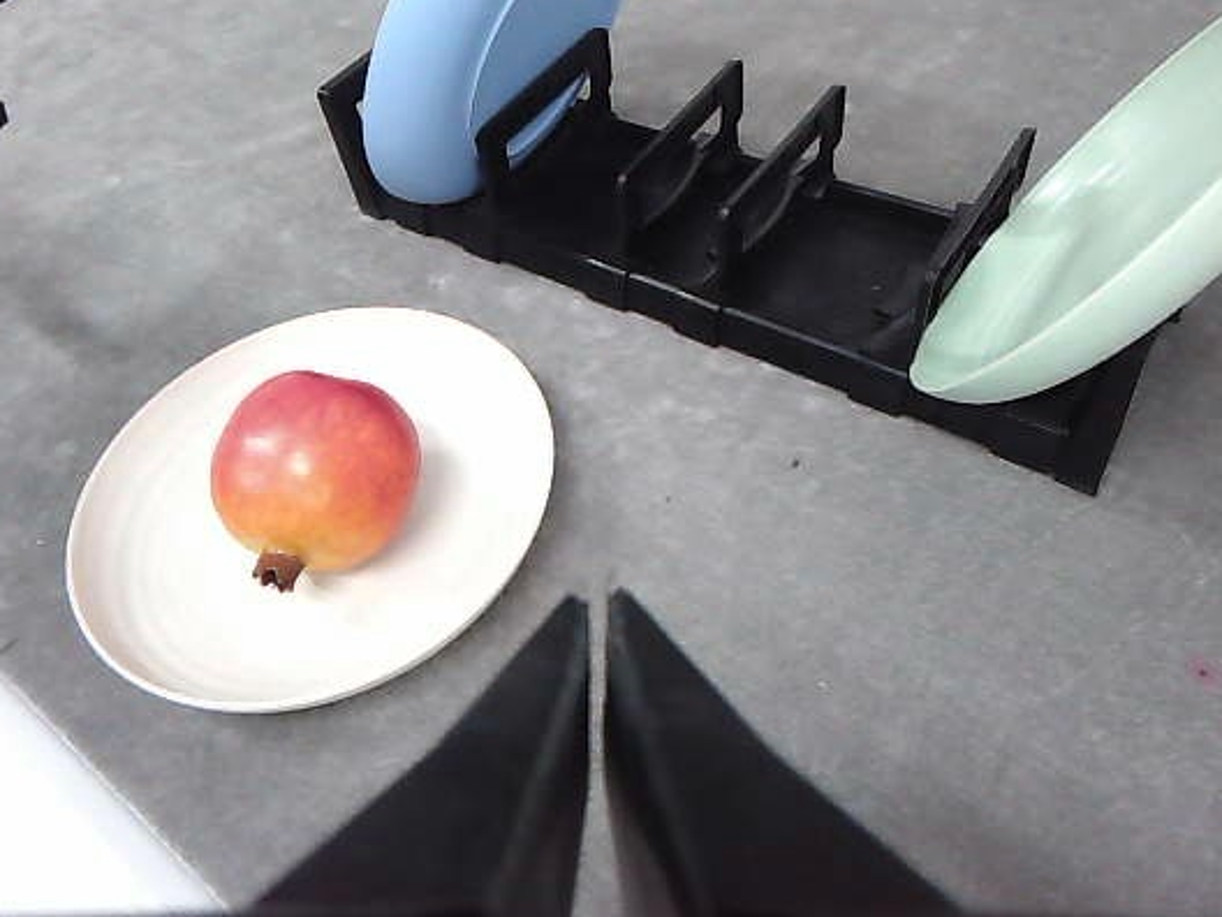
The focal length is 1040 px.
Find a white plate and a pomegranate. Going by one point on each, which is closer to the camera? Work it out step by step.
White plate: pixel (461, 417), depth ≈ 46.9 cm
Pomegranate: pixel (315, 473), depth ≈ 37.7 cm
Depths: 37.7 < 46.9
Closer to the camera: pomegranate
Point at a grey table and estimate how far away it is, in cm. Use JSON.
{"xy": [875, 593], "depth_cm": 39.0}
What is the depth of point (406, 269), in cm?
55.4
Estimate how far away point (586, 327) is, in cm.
50.7
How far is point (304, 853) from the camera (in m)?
0.352
